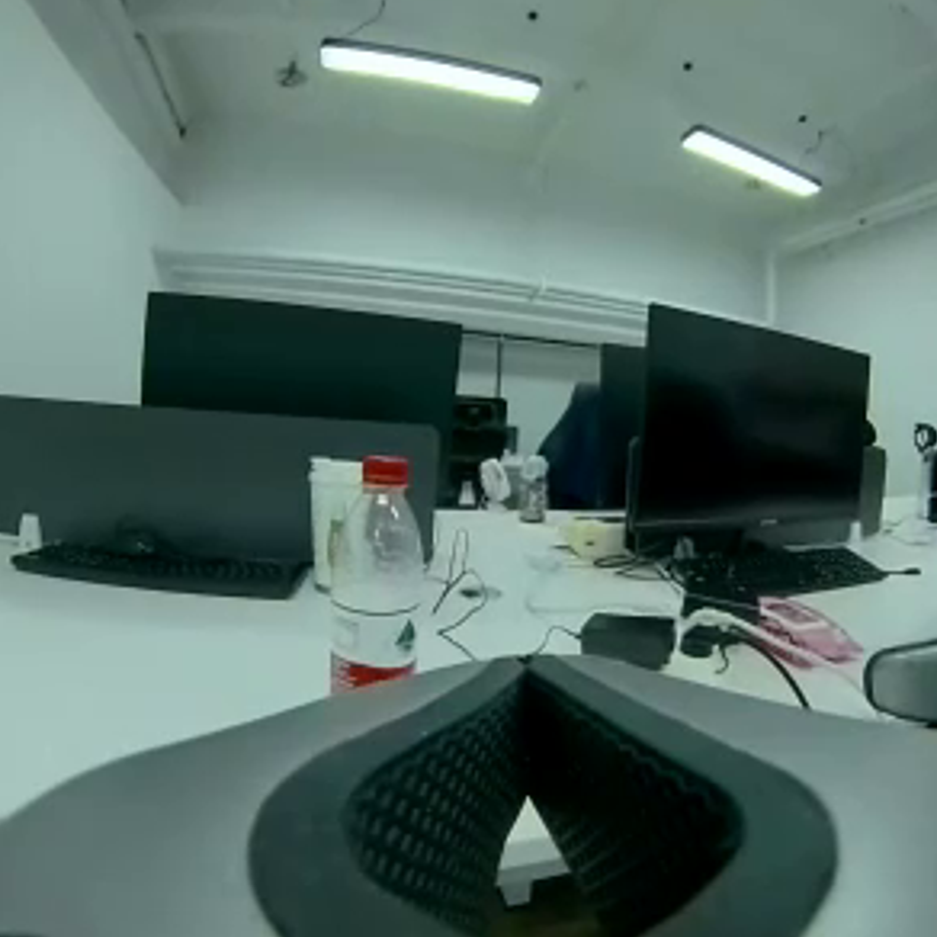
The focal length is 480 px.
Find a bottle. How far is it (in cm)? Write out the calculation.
Pixel: (380, 569)
Opposite edges: (335, 574), (421, 574)
Span in the image = 421 - 335 = 86 px
Real span: about 5.9 cm
Depth = focal length * real span / span in the image = 480 * 5.9 / 86 = 32.9 cm
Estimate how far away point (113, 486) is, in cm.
65.2
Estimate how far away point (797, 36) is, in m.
2.248
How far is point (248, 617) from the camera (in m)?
0.542
